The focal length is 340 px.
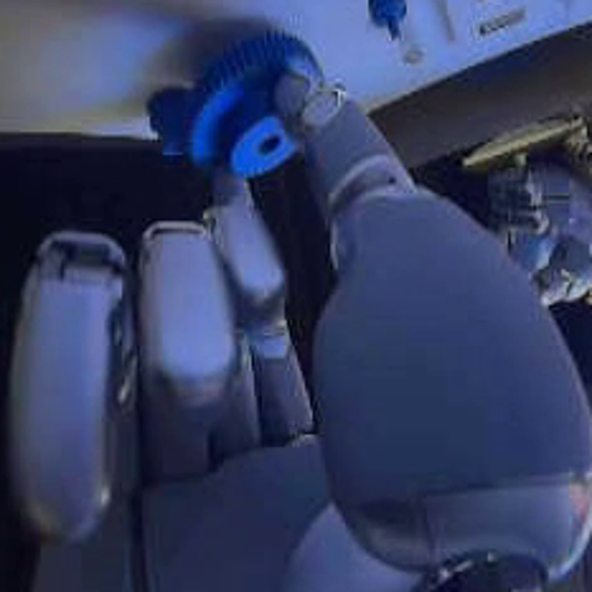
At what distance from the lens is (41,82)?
9.6 cm

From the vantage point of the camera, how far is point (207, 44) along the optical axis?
0.379ft

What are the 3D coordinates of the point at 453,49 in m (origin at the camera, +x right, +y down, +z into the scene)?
(0.093, -0.116, 0.167)

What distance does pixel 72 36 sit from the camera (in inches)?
3.28

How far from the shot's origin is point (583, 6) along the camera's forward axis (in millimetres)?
120

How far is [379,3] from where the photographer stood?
99mm

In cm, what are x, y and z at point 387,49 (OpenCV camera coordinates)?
(4.8, -10.4, 15.7)

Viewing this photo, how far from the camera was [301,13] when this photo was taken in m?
0.11

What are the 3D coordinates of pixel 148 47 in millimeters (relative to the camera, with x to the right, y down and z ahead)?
(-55, -70, 104)

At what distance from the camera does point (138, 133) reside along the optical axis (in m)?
0.17

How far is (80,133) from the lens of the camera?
0.473 ft

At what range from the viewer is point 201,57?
122mm
